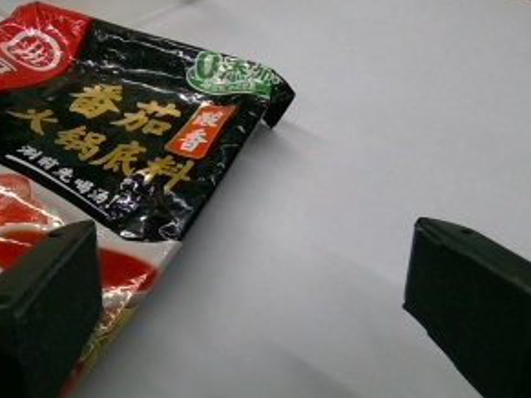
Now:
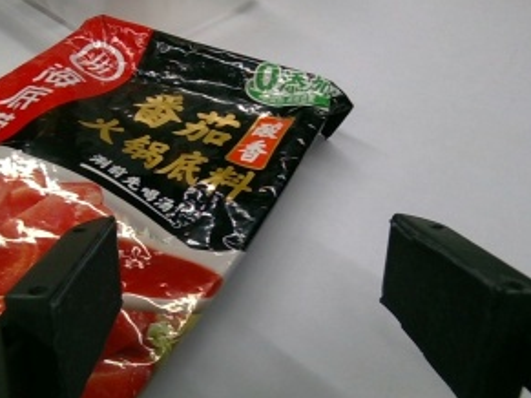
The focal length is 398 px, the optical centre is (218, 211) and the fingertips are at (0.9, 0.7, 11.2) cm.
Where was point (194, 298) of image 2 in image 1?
[127, 292]
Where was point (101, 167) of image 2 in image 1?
[30, 158]
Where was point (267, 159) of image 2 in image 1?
[207, 148]
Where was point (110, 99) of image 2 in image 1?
[43, 89]
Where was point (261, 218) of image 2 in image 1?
[199, 207]
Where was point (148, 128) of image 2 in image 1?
[84, 119]
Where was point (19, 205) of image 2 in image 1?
out of view
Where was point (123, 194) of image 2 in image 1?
[53, 186]
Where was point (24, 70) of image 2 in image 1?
out of view
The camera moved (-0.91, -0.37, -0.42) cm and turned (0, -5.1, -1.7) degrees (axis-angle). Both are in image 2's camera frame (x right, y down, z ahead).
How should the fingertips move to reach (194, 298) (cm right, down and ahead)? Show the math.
Same point in image 1: (127, 292)
Lens distortion: small
Without the rotation = (127, 292) rotated by (0, 5.1, 1.7) degrees = (161, 289)
Parallax in x = 161 - 194 = -33 px
Pixels from centre = 161 - 218 = -57 px
Depth = (focal length · move right - pixels from centre · move ahead) / parallax = (398 · (-0.91) - (-57) · (-0.42)) / (-33) = (-362.18 - 23.94) / (-33) = -386.12 / (-33) = 11.7 cm
Right of the camera = (x - centre x) · depth / focal length = (194 - 218) · 11.7 / 398 = -0.7 cm
Down from the camera = (y - centre y) · depth / focal length = (298 - 211) · 11.7 / 398 = 2.6 cm
From the fingertips = (right, down, depth) - fingertips = (-0.7, 2.6, 11.7) - (0.9, 0.7, 11.2) = (-1.6, 1.9, 0.5) cm
Between the fingers? no
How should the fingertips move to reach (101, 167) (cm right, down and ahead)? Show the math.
Same point in image 1: (30, 158)
Lens distortion: small
Without the rotation = (30, 158) rotated by (0, 5.1, 1.7) degrees = (73, 155)
Parallax in x = 73 - 101 = -28 px
Pixels from centre = 73 - 218 = -145 px
Depth = (focal length · move right - pixels from centre · move ahead) / parallax = (398 · (-0.91) - (-145) · (-0.42)) / (-28) = (-362.18 - 60.9) / (-28) = -423.08 / (-28) = 15.1 cm
Right of the camera = (x - centre x) · depth / focal length = (101 - 218) · 15.1 / 398 = -4.4 cm
Down from the camera = (y - centre y) · depth / focal length = (167 - 211) · 15.1 / 398 = -1.7 cm
From the fingertips = (right, down, depth) - fingertips = (-4.4, -1.7, 15.1) - (0.9, 0.7, 11.2) = (-5.3, -2.4, 3.9) cm
Between the fingers? no
